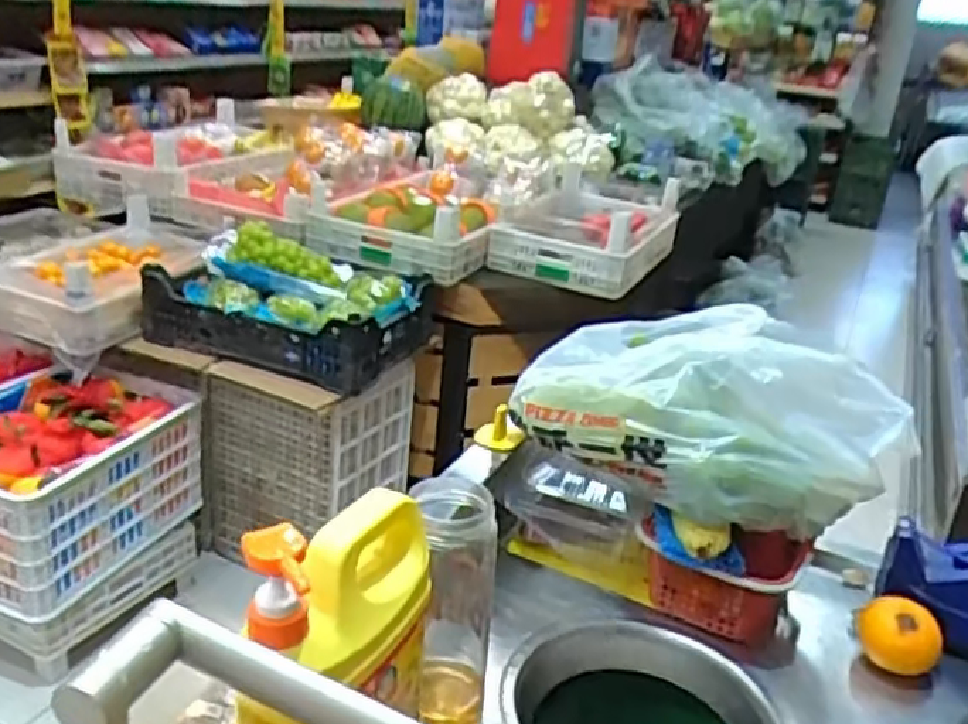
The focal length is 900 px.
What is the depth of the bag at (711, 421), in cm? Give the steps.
Edges: (567, 334), (877, 495)
Actual size ~ 32.4 cm
Size in pixels = sqrt((877 - 567)**2 + (495 - 334)**2) = 349 px
Distance = focal length * actual size / size in pixels = 900 * 32.4 / 349 = 83.6 cm
